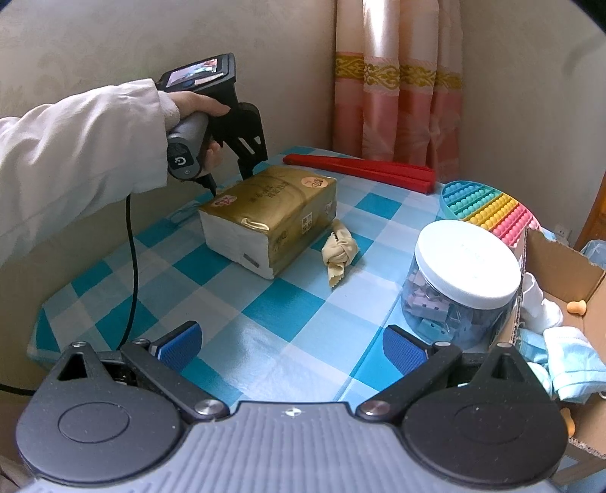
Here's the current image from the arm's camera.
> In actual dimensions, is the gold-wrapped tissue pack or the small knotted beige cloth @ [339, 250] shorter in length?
small knotted beige cloth
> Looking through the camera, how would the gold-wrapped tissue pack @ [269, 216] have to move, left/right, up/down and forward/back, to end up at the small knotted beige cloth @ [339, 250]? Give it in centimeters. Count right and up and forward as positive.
[+6.8, -3.1, +1.8]
